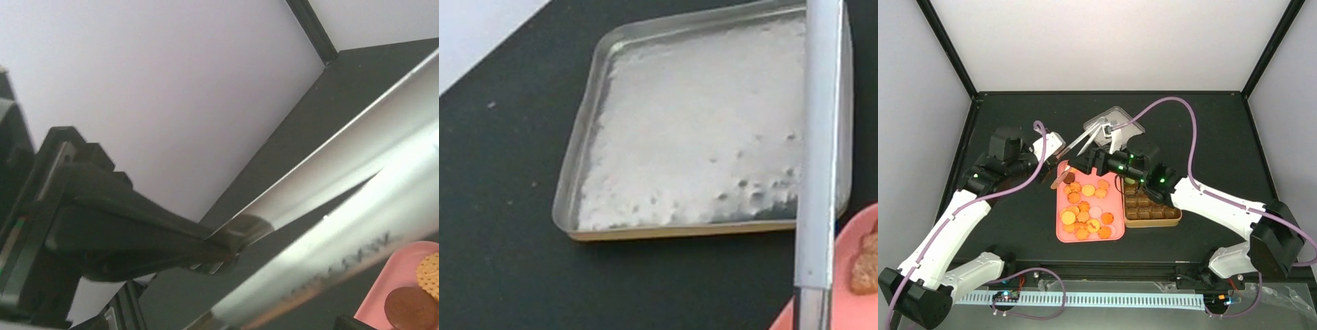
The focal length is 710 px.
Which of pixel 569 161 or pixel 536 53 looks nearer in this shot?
pixel 569 161

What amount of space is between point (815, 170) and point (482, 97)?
494mm

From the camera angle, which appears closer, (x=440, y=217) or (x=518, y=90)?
(x=440, y=217)

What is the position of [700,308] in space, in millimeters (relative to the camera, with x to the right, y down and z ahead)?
(24, 80, 399)

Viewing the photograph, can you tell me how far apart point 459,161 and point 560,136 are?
3.03 inches

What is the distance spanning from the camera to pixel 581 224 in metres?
0.46

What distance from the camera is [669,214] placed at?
438mm

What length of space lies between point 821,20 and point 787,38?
395 mm

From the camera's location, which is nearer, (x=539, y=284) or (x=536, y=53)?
(x=539, y=284)

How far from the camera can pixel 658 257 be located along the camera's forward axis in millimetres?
431

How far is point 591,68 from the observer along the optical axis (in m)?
0.54

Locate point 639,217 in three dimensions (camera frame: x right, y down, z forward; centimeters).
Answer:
(-1.1, 3.3, 44.5)

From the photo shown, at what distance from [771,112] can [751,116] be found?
0.043 feet

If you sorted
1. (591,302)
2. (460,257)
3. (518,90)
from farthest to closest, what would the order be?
(518,90) → (460,257) → (591,302)

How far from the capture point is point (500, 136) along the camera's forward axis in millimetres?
544

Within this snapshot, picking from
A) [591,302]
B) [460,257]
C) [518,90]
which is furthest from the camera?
[518,90]

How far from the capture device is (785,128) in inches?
17.64

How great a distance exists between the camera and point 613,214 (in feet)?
1.49

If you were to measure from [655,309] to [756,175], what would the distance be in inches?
3.98

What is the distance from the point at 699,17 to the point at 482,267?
230 mm

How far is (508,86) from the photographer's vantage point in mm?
574

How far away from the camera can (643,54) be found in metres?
0.54

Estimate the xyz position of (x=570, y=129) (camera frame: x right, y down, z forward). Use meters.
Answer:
(-0.059, -0.023, 0.522)
